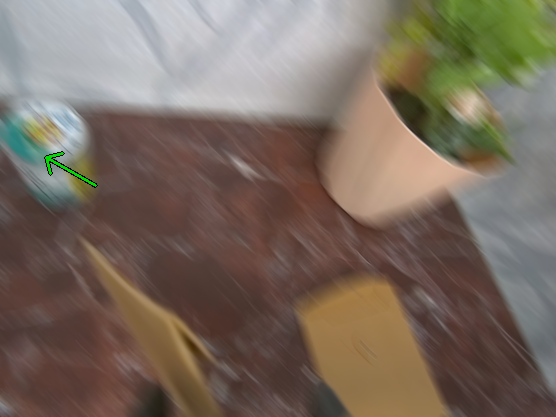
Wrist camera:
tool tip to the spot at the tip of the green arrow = 331 mm
